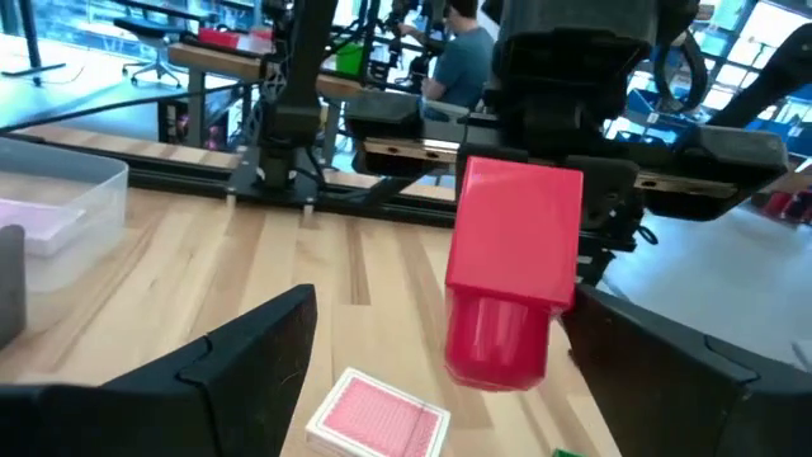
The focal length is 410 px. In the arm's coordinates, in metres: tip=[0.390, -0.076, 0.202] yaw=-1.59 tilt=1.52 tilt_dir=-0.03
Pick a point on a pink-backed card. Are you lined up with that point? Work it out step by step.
Pink-backed card: pixel (371, 420)
Spot straight below the gripper: (446, 303)
Gap right in the picture ~ 0.001 m
Gap up in the picture ~ 0.127 m, ignoring height (the point only appears below the landing spot because of the viewpoint)
Picture right, in the arm's axes = (cos(yaw), sin(yaw)) = (cos(-1.59), sin(-1.59)) = (-0.019, -1.000)
Picture up, in the arm's axes = (-sin(yaw), cos(yaw)) = (1.000, -0.019)
Move = gap right * picture right + gap up * picture up = 0.001 * (-0.019, -1.000) + 0.127 * (1.000, -0.019) = (0.127, -0.003) m
Goal = tip + move = (0.390, -0.076) + (0.127, -0.003) = (0.517, -0.079) m
Distance to move = sqrt(0.127**2 + (-0.003)**2) = 0.127 m
Lined up (within 0.02 m)? 0.127 >= 0.02, so no
